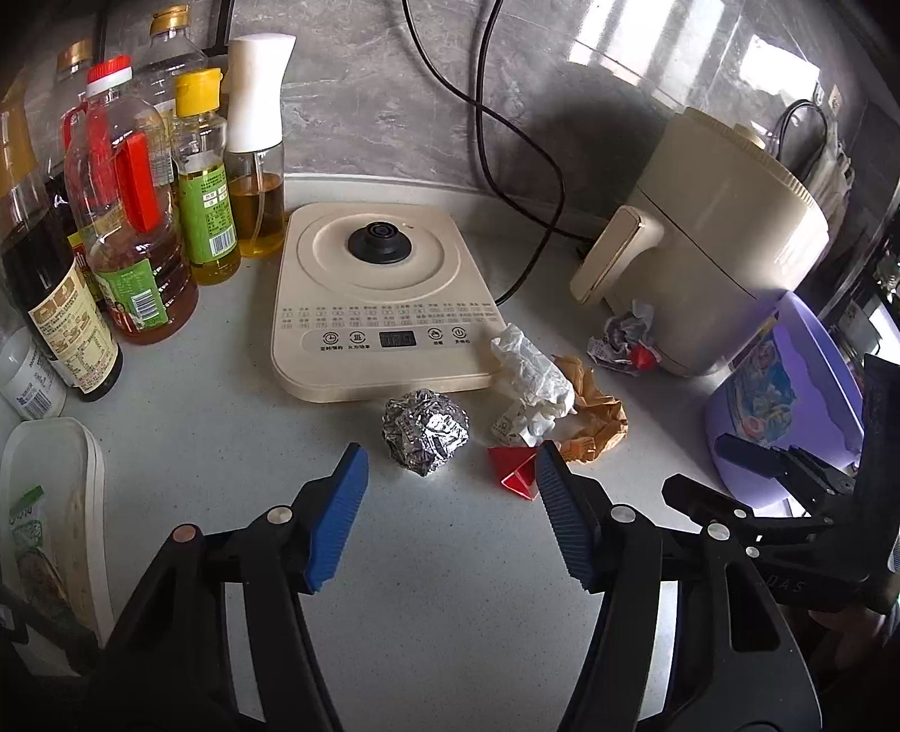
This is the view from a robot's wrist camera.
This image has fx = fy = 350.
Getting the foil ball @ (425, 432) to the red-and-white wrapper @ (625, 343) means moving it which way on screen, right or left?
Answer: Right.
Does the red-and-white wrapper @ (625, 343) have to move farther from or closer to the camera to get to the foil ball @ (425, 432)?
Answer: Closer.
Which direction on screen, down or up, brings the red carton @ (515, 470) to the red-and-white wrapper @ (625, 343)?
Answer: Up.
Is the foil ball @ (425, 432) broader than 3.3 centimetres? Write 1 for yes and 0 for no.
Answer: 1
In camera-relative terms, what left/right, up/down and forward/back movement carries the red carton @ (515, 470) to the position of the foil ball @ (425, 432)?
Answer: 5.5 centimetres to the left, 3.3 centimetres up, 3.3 centimetres back.
